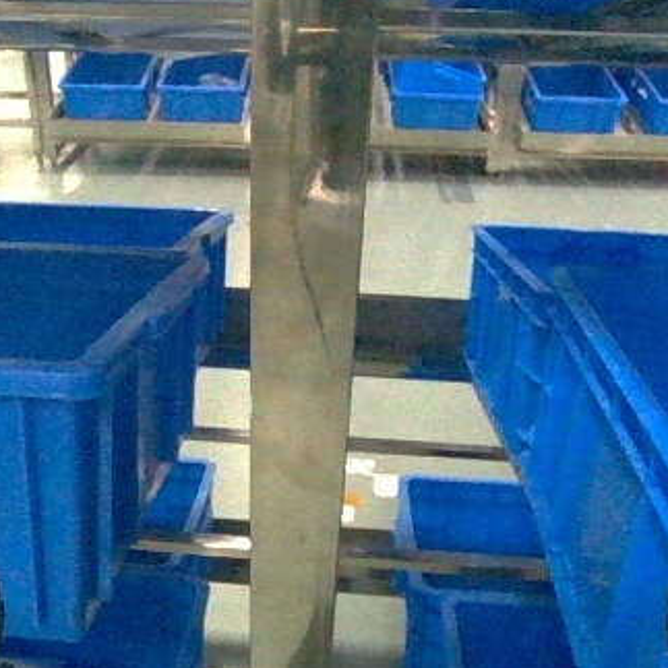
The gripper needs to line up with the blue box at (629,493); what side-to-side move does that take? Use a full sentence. Taken left-right from the claw, the blue box at (629,493) is located 17.1 cm to the right.
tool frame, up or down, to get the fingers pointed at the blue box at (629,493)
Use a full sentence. For pointing at the blue box at (629,493), the required vertical shift in the gripper's own frame is down.
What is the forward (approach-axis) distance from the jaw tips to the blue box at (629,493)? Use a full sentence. Only counting the approach direction, the blue box at (629,493) is forward of the fingertip plane by 25.9 cm.
